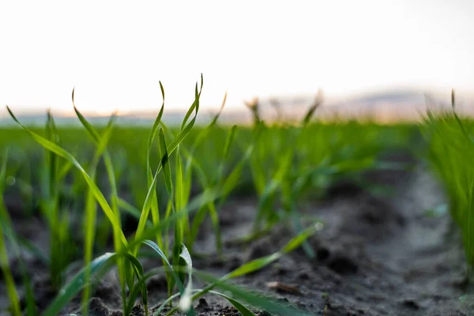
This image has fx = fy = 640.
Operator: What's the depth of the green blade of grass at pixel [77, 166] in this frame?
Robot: 32.9 cm
